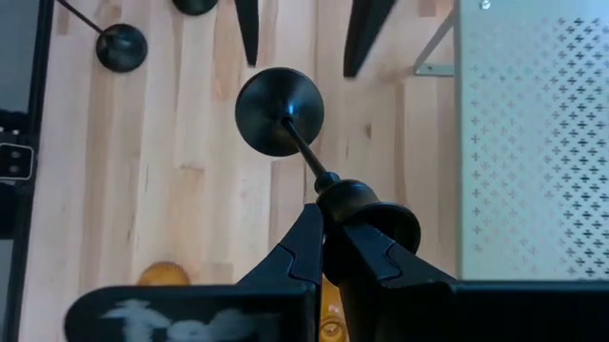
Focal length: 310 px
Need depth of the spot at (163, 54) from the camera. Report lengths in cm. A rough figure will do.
About 43 cm

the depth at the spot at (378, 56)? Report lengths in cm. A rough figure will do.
About 42 cm

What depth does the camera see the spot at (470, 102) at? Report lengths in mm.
About 277 mm

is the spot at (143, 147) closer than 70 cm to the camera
Yep

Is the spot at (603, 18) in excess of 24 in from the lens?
Nope

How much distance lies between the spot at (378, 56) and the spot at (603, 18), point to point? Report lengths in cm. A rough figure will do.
About 22 cm

